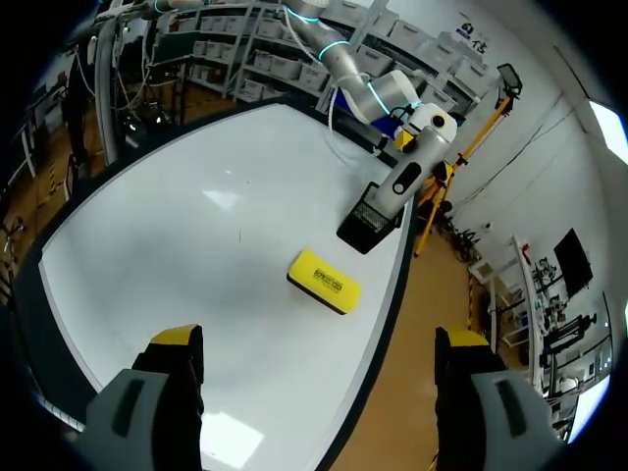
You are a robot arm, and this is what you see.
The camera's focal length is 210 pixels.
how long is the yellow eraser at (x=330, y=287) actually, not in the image Estimated 10.9 cm.
